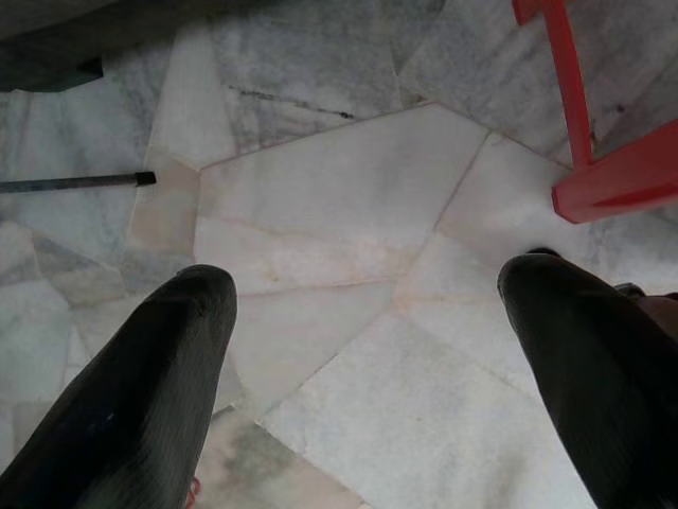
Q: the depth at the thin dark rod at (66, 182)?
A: It's 690 millimeters away.
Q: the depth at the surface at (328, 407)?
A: It's 713 millimeters away.
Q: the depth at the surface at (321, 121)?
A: It's 665 millimeters away.
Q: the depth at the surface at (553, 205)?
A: It's 592 millimeters away.
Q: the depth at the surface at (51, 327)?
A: It's 878 millimeters away.
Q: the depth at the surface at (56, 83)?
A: It's 761 millimeters away.
